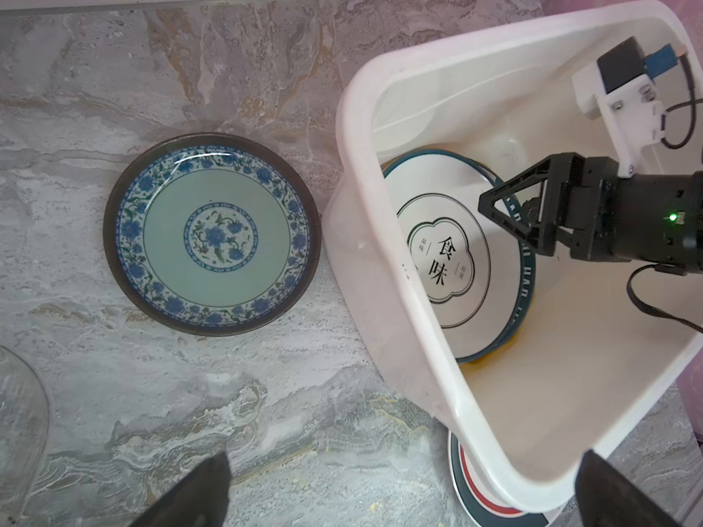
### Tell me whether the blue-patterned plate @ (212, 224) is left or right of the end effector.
left

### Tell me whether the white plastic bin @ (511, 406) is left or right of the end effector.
right

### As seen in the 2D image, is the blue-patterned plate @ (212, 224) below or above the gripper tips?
above

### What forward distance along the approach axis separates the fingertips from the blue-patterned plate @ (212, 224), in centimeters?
21.7

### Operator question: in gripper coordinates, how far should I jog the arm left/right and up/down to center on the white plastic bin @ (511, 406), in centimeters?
right 8.1, down 11.2

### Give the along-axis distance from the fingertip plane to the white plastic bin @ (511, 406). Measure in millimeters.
128

